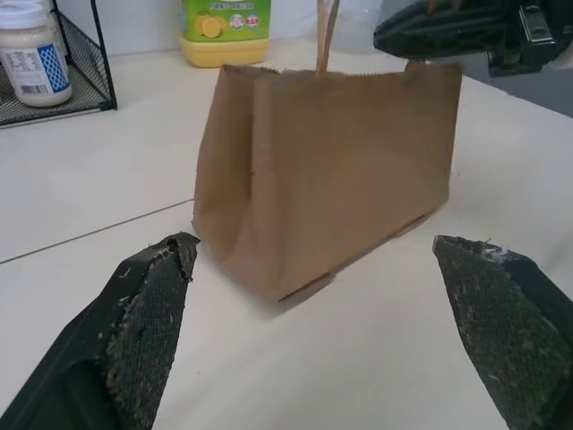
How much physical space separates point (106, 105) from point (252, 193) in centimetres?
31.7

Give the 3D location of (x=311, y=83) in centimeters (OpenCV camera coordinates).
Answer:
(1.3, -6.9, 18.3)

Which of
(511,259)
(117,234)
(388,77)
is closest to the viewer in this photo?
(511,259)

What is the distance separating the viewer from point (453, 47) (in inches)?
7.87

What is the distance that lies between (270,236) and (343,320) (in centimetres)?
7.8

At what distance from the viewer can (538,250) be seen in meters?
0.30

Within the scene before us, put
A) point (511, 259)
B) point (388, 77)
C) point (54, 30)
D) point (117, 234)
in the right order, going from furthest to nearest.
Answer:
point (54, 30)
point (117, 234)
point (388, 77)
point (511, 259)

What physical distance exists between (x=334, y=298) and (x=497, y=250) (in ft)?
0.56

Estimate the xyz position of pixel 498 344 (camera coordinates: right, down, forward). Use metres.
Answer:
(0.044, 0.027, 0.073)

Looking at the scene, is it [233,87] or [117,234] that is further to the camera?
[117,234]

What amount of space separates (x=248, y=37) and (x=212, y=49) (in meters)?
0.06

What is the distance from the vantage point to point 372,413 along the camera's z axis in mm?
187

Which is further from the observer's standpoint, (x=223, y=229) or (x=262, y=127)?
(x=223, y=229)

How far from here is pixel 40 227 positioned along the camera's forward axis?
26.9cm

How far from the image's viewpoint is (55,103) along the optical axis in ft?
1.33

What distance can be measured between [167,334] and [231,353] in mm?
136

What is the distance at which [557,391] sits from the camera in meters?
0.06

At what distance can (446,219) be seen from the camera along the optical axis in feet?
1.06

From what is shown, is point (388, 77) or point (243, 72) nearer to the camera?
point (243, 72)

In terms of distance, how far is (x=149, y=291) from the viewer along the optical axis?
0.236 ft

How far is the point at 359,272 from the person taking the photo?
0.26 metres

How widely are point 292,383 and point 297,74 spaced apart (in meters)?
0.17

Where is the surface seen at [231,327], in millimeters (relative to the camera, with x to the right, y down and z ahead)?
(-34, 69, 219)
